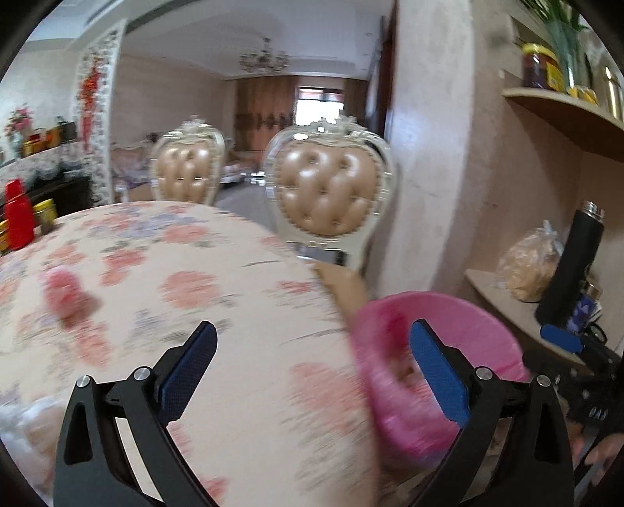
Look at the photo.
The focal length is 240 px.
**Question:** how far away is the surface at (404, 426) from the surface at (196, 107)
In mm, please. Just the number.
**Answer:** 5276

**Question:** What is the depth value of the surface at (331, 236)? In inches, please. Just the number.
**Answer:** 39.8

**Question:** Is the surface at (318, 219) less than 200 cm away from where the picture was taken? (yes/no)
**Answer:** yes

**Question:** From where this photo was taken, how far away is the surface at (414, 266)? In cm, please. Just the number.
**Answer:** 60.9

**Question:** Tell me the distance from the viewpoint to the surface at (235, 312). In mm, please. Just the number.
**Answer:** 299

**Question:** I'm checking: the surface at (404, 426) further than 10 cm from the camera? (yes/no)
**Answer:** yes

